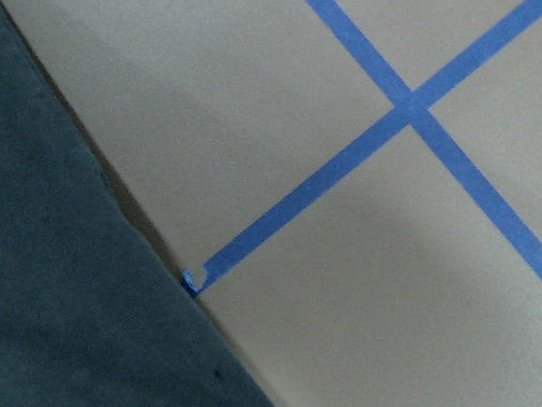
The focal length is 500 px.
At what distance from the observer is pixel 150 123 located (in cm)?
24.0

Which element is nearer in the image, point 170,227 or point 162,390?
point 162,390

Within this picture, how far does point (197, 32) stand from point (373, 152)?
0.102 m

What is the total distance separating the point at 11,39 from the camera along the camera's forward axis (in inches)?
9.63

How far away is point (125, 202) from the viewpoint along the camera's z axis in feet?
0.785

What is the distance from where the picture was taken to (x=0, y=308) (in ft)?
0.758

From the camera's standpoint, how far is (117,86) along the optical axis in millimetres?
242

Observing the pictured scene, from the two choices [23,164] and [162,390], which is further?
[23,164]

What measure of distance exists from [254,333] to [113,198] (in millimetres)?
92

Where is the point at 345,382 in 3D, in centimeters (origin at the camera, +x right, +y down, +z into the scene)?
(3.4, 8.2, 22.7)

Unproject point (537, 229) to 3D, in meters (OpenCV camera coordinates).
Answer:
(0.117, 0.012, 0.221)

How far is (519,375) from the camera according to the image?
0.219 meters

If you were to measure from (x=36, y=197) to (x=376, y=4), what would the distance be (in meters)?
0.184

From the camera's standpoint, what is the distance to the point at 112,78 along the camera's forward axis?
0.242m

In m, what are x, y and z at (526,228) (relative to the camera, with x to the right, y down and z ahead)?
(0.112, 0.011, 0.222)

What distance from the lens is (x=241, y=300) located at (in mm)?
232

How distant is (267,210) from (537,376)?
0.455 ft

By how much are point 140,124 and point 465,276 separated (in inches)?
6.55

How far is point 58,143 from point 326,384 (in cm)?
17.0

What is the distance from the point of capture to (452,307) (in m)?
0.224
